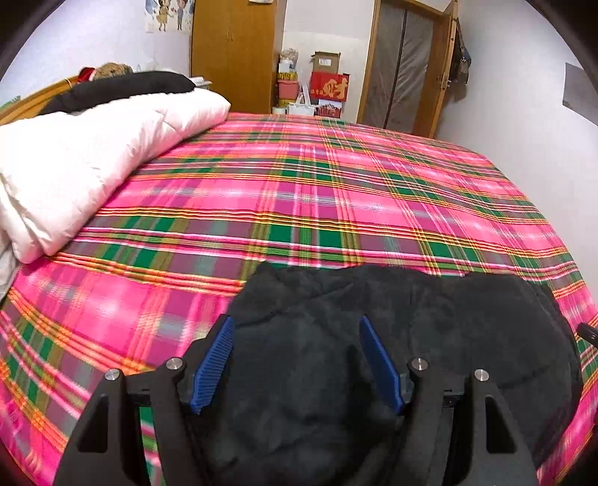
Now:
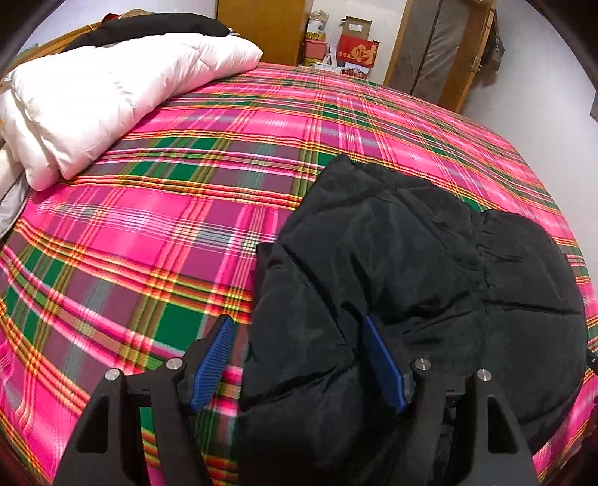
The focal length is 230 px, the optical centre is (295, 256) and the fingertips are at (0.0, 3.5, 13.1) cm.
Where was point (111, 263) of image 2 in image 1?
[91, 348]
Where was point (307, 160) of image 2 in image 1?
[258, 236]
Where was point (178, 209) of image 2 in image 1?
[141, 299]
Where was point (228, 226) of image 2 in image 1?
[182, 318]
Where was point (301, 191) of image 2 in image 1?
[248, 274]
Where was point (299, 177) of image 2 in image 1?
[248, 258]
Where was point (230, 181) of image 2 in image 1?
[185, 268]
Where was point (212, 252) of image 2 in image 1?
[169, 343]
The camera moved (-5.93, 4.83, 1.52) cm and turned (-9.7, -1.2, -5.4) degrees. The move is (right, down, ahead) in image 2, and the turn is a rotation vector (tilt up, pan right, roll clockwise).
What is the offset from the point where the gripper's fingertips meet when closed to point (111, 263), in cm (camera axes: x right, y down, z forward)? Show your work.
In image 1: (91, 348)
Lens distortion: too large to triangulate
Depth by eye ≈ 18.0 cm
Right of the camera ≈ -18.9 cm
Down from the camera ≈ 0.7 cm
From the fingertips = (right, down, depth) − fingertips = (-18.9, 0.7, 18.0) − (0.0, 3.5, 13.1) = (-18.9, -2.8, 4.9) cm
Would the fingertips close on that exact spot? no
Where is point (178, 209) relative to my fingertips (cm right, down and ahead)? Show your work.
In image 1: (141, 299)
Lens distortion: too large to triangulate
Depth by eye ≈ 23.4 cm
Right of the camera ≈ -13.3 cm
Down from the camera ≈ -5.4 cm
From the fingertips = (right, down, depth) − fingertips = (-13.3, -5.4, 23.4) − (0.0, 3.5, 13.1) = (-13.3, -8.9, 10.3) cm
Would the fingertips close on that exact spot? no
